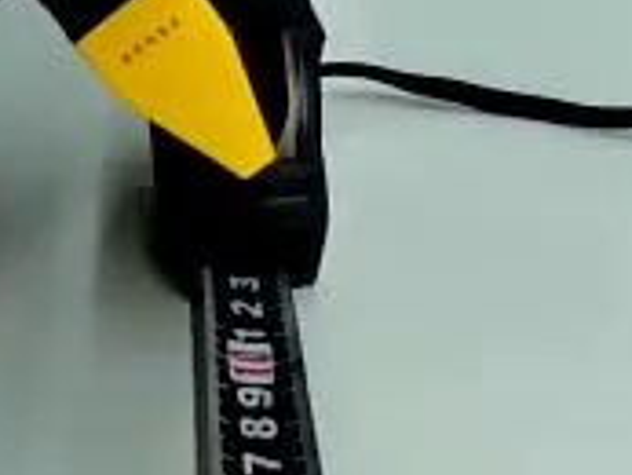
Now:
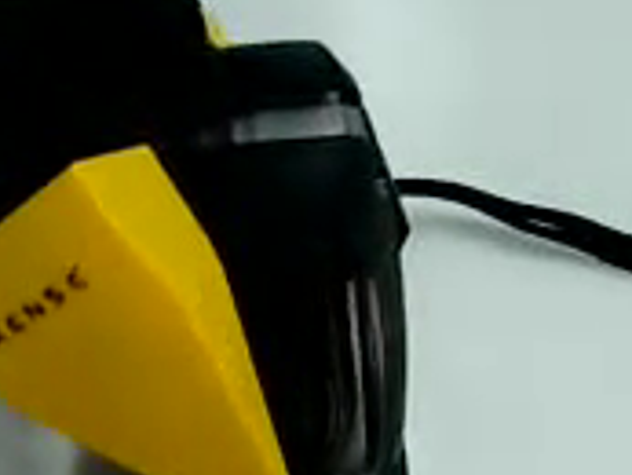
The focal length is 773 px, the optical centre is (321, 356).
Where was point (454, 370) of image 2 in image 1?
[358, 168]
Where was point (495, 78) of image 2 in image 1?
[382, 16]
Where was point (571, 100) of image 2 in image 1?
[441, 26]
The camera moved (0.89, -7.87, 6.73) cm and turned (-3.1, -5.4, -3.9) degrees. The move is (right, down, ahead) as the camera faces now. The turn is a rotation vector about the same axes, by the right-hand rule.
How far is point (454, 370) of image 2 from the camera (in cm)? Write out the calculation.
In image 1: (358, 168)
Lens distortion: small
With the camera's turn undone = (358, 168) rotated by (3.1, 5.4, 3.9) degrees = (447, 127)
Shift in y = 127 - 370 = -243 px
Pixels from centre = 127 - 356 = -229 px
Depth = (focal length * move down - pixels from centre * move ahead) / shift = (773 * (-7.87) - (-229) * 6.73) / (-243) = (-6083.51 - (-1541.17)) / (-243) = -4542.34 / (-243) = 18.7 cm
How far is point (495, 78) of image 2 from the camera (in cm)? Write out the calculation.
In image 1: (382, 16)
Lens distortion: too large to triangulate
Depth ≈ 27.9 cm
